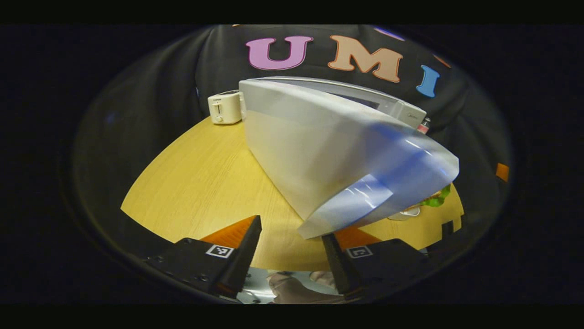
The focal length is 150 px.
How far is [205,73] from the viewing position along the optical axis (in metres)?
0.517

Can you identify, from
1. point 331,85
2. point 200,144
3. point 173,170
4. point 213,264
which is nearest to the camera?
point 213,264

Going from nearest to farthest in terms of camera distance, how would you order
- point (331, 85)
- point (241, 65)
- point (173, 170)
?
point (331, 85), point (173, 170), point (241, 65)

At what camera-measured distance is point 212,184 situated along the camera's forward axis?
0.995 ft

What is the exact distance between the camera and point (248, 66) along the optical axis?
0.521 metres

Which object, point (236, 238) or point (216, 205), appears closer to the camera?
point (236, 238)

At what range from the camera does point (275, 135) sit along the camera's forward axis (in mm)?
195

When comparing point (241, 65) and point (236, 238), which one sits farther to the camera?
point (241, 65)

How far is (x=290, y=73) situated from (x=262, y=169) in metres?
0.530

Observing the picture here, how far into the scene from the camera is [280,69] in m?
0.530

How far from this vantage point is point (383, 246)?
0.066m

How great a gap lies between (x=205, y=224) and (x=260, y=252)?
0.399ft

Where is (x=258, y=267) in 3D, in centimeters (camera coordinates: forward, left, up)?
(17.8, 5.4, -18.2)

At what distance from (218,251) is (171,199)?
0.299 m

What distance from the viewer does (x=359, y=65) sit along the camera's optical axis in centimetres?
42.9

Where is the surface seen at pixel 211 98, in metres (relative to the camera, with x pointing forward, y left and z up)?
(0.440, 0.306, 0.299)

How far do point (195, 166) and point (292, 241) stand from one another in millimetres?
330

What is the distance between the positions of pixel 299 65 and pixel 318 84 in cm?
43.6

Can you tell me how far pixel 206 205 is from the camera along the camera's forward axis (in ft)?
0.849

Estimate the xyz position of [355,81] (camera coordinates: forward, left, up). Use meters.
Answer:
(0.503, -0.288, 0.439)

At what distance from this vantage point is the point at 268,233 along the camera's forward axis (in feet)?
0.763

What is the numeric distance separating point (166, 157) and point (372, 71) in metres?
0.904

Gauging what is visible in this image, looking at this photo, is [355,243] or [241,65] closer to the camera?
[355,243]
